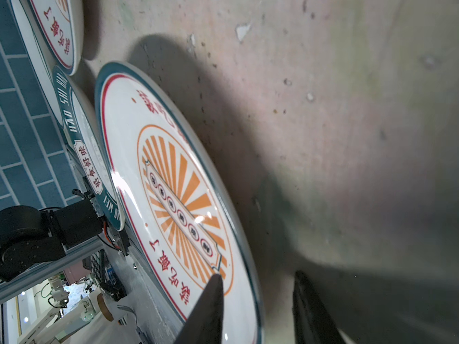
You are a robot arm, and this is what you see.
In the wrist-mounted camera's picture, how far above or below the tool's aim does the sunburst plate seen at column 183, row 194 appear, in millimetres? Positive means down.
-5

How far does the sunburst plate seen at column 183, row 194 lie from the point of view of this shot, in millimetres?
136

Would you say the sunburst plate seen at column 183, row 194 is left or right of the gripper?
left

